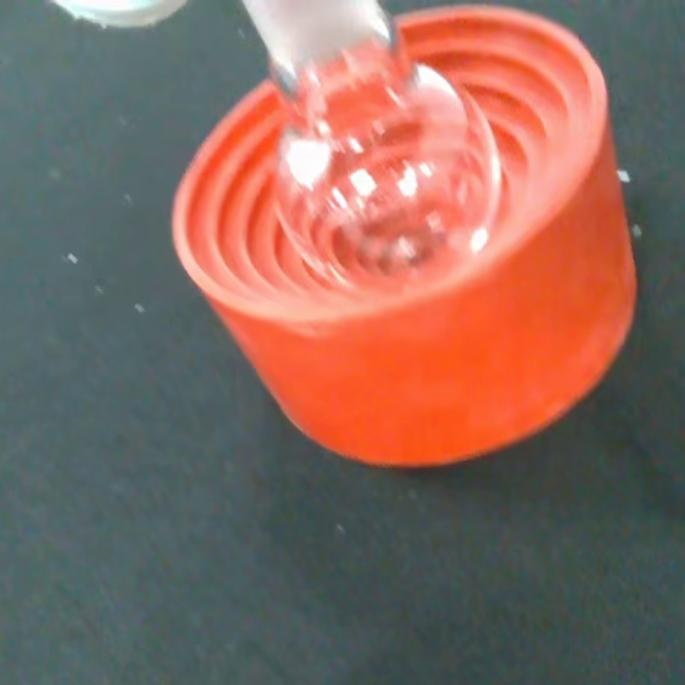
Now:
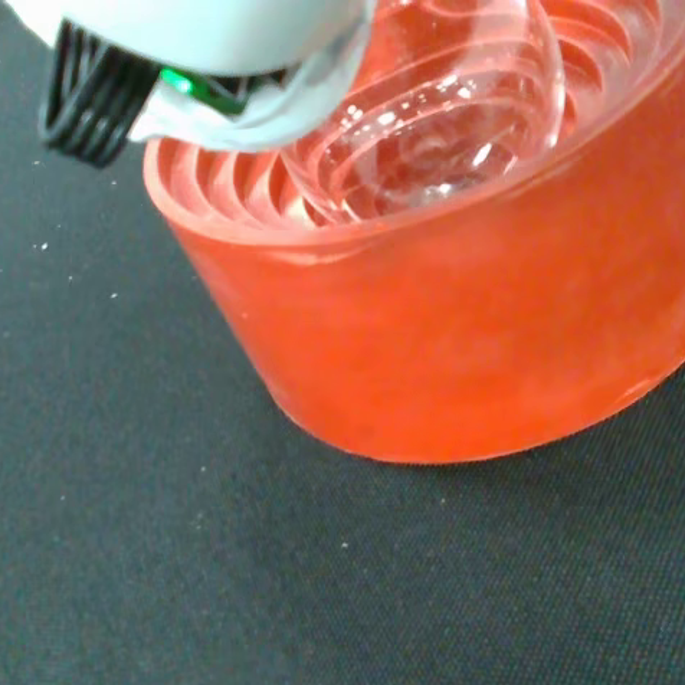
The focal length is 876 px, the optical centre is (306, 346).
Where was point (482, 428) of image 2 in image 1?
[441, 442]
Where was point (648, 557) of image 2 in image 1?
[558, 538]
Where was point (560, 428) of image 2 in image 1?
[498, 440]
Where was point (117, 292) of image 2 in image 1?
[141, 303]
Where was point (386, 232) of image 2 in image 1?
[365, 318]
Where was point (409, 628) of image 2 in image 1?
[388, 590]
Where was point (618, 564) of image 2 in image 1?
[537, 543]
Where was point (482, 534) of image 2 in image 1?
[441, 520]
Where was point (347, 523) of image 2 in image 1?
[341, 510]
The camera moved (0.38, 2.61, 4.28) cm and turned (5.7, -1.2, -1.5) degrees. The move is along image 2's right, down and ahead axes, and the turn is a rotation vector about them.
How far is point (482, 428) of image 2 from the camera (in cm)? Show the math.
Match in image 1: (441, 442)
Lens distortion: small
With the camera's turn undone = (441, 442) rotated by (-5.7, 1.2, 1.5) degrees = (458, 536)
Disparity in y = 536 − 428 = 108 px
Pixels from centre = 536 − 346 = 190 px
Depth = (focal length × move down − pixels from centre × move ahead) / disparity = (876 × 2.61 − 190 × 4.28) / 108 = (2286.36 − 813.2) / 108 = 1473.16 / 108 = 13.6 cm
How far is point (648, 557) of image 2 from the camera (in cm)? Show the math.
Match in image 1: (558, 538)
Lens distortion: small
With the camera's turn undone = (558, 538) rotated by (-5.7, 1.2, 1.5) degrees = (579, 640)
Disparity in y = 640 − 557 = 83 px
Pixels from centre = 640 − 346 = 294 px
Depth = (focal length × move down − pixels from centre × move ahead) / disparity = (876 × 2.61 − 294 × 4.28) / 83 = (2286.36 − 1258.32) / 83 = 1028.04 / 83 = 12.4 cm
